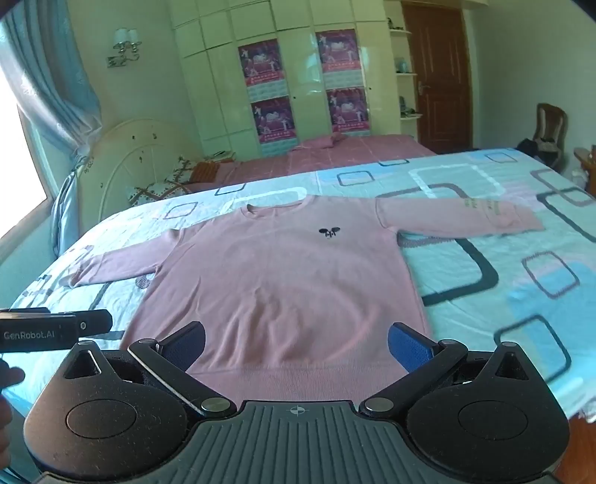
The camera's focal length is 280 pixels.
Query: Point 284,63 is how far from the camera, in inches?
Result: 85.6
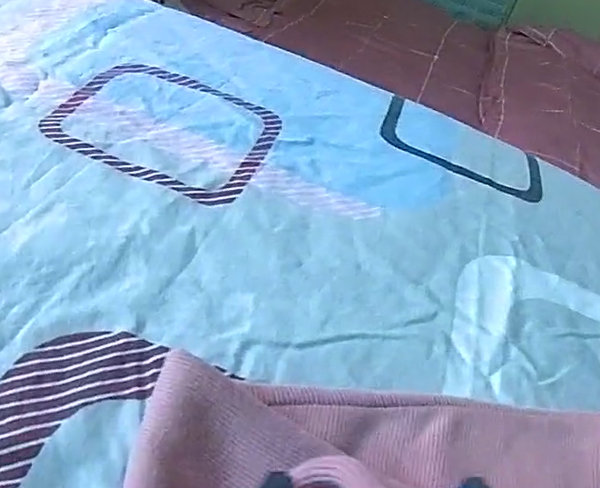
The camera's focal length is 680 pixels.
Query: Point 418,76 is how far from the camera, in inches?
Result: 50.2
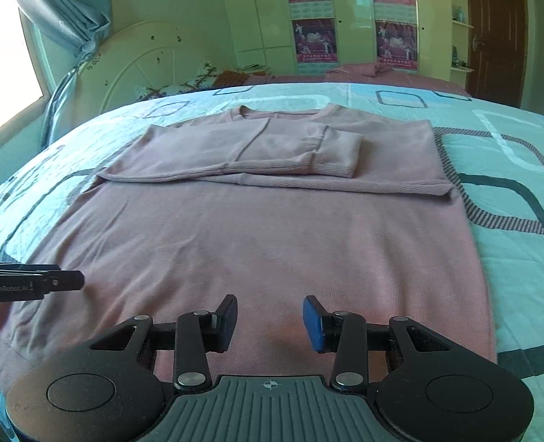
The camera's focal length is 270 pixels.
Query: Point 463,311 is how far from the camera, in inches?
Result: 5.6
